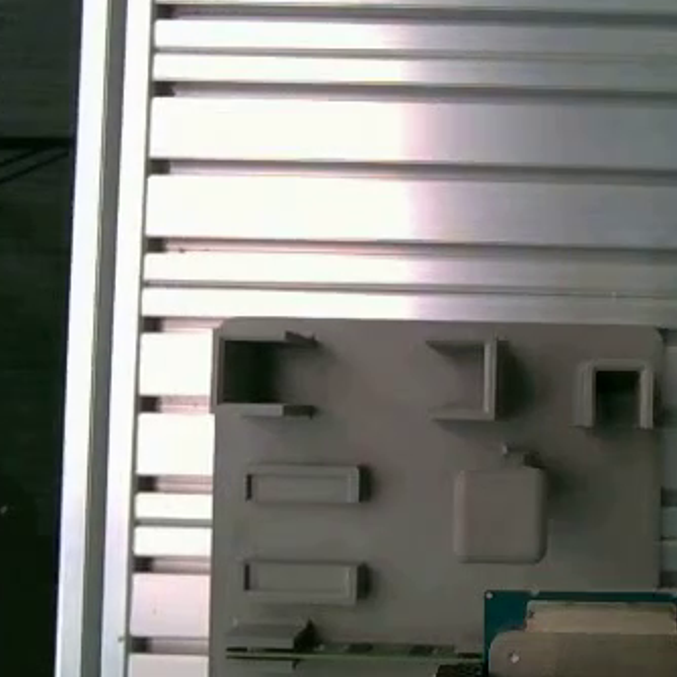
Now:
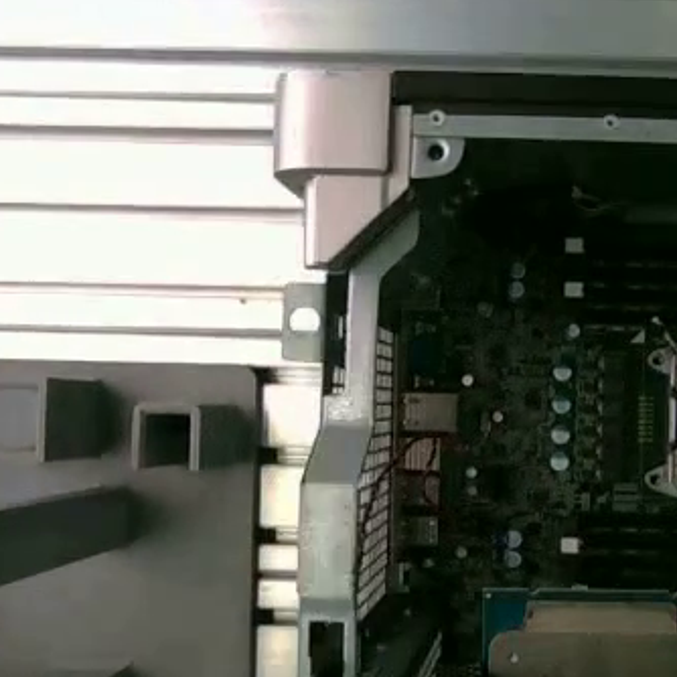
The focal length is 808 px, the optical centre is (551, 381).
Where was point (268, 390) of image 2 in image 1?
[671, 352]
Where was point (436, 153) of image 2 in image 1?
out of view
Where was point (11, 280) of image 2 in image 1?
[405, 242]
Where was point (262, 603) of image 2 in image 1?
[668, 565]
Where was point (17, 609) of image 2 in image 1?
[423, 572]
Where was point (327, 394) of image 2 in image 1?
out of view
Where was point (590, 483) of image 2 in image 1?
out of view
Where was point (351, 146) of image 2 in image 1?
out of view
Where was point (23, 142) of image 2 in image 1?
[415, 103]
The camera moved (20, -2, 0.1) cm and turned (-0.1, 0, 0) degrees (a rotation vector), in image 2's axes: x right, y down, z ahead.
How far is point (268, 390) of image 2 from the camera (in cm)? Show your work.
Match in image 1: (671, 352)
Lens distortion: small
Without the rotation = (671, 352) rotated by (0.1, 0, 0) degrees = (671, 351)
Parallax in x = 671 - 268 = 403 px
Pixels from centre = 671 - 551 = 120 px
Depth = (focal length * move right - pixels from centre * move ahead) / parallax = (808 * 20 - 120 * 0.1) / 403 = (16160 - 12) / 403 = 16148 / 403 = 40.1 cm
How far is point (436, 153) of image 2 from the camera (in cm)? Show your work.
Match in image 1: out of view, so can't triangulate
Estimated depth ~ 23.5 cm
